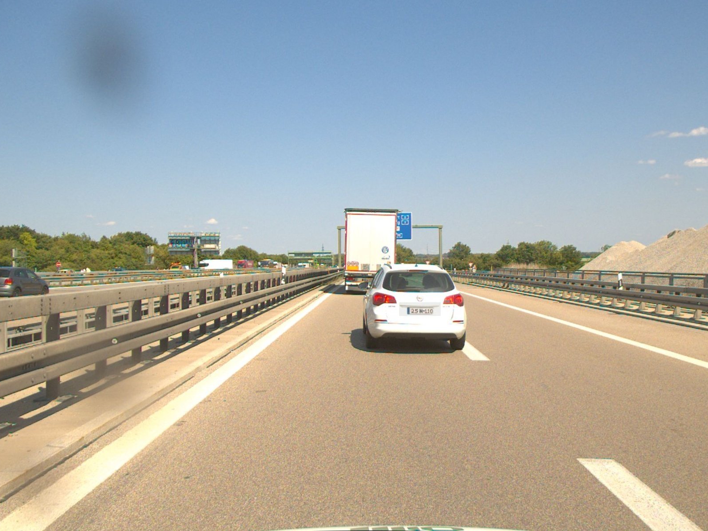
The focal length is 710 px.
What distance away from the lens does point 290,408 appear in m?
7.53

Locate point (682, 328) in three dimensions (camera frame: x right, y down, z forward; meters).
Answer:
(8.01, 1.47, 17.27)

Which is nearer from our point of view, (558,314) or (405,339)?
(405,339)

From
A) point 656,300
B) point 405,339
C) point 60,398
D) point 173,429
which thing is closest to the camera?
point 173,429

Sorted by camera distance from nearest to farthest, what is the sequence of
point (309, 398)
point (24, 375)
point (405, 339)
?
point (24, 375), point (309, 398), point (405, 339)

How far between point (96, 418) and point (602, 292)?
2309 centimetres

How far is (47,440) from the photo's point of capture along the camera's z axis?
5.77 m

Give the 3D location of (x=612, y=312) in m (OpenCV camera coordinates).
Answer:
(8.45, 1.47, 23.20)

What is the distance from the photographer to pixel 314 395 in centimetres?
821

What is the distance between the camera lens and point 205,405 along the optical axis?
769cm

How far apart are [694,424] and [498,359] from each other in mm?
4683

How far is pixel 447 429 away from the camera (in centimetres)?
666

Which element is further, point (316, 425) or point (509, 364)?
point (509, 364)

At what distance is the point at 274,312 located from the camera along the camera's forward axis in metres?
20.7

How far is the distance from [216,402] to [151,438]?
1666 millimetres

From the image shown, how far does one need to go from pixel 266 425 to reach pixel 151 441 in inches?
44.4

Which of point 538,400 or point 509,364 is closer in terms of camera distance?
point 538,400

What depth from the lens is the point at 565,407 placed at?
7.64 m

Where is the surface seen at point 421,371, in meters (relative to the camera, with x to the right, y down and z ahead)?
(0.96, 1.44, 10.17)

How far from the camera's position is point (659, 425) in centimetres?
686

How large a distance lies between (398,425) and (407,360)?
445 centimetres

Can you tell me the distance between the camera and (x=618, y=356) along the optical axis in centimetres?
1193

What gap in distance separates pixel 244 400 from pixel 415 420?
2010mm
